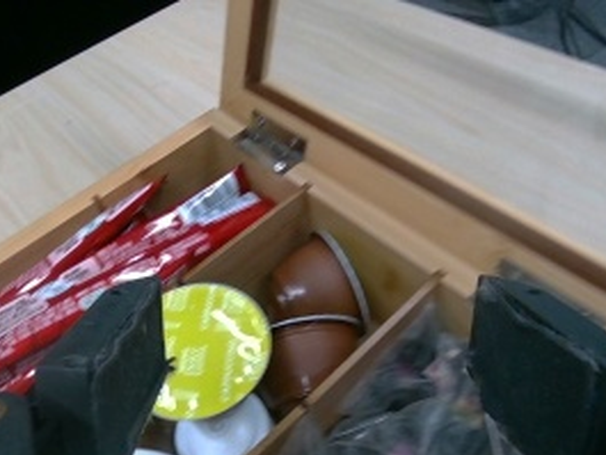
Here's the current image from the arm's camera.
What's the minimum gripper opening that fits around the metal hinge located at 266,140, in cm? No need to be exact. Answer in a sentence.
Answer: A gripper closing on the metal hinge located at 266,140 needs an opening of about 2 centimeters.
quick check: the lid located at 593,154 or the box located at 426,229 closer to cam? Answer in a sentence.
Answer: Looking at the lid located at 593,154 and the box located at 426,229, what sits nearer the lens is the box.
Find the depth of the metal hinge located at 266,140. I need it in cm. No need to be exact. Answer in a sentence.
Answer: The range from the camera to the metal hinge located at 266,140 is 24 centimeters.
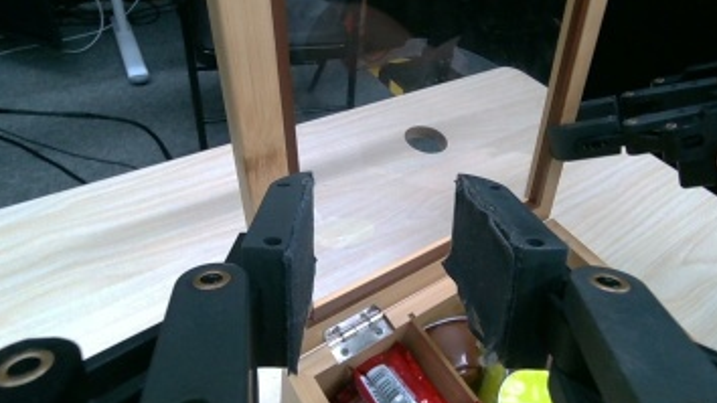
Find the depth of the metal hinge located at 365,329. I need it in cm. No need to be exact. Answer in a sentence.
Answer: The range from the camera to the metal hinge located at 365,329 is 25 centimeters.
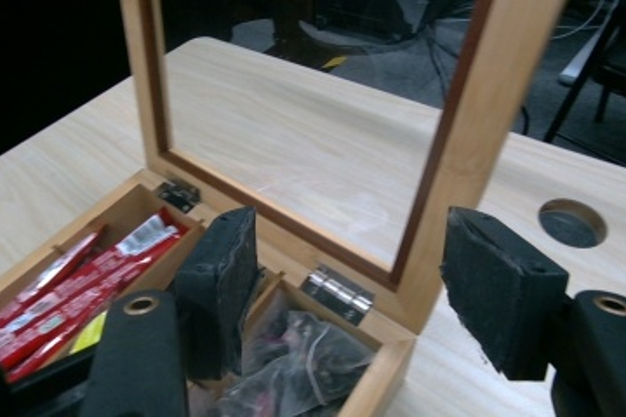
Find the depth of the box located at 301,251. I need it in cm. No need to be exact. Answer in a sentence.
Answer: The range from the camera to the box located at 301,251 is 21 centimeters.
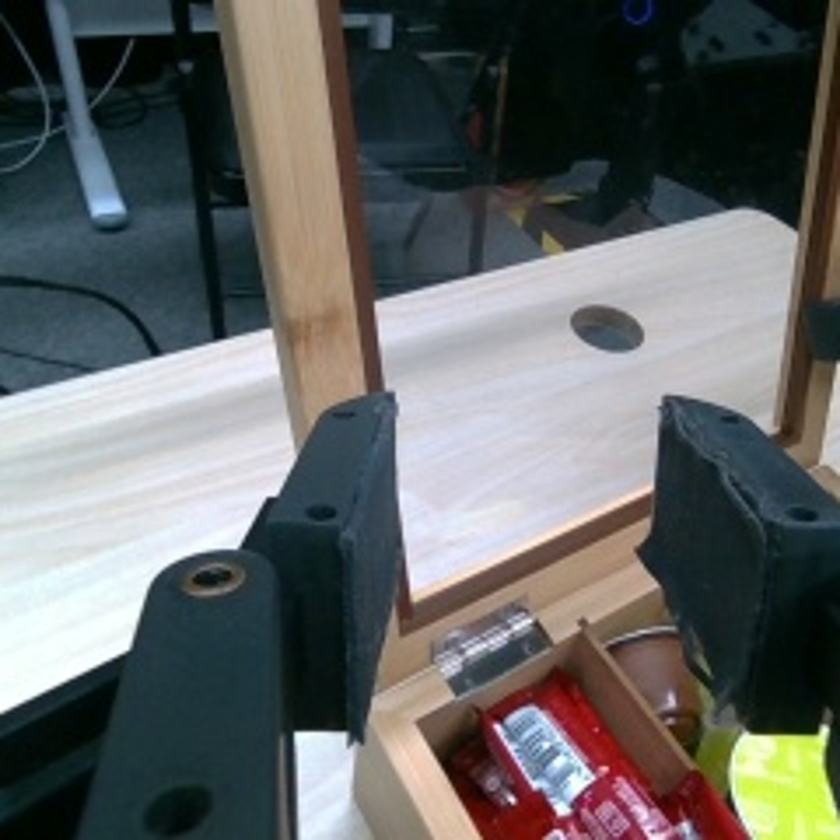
Find the depth of the metal hinge located at 484,649. I need it in cm. No need to be exact. Answer in a sentence.
Answer: The range from the camera to the metal hinge located at 484,649 is 25 centimeters.
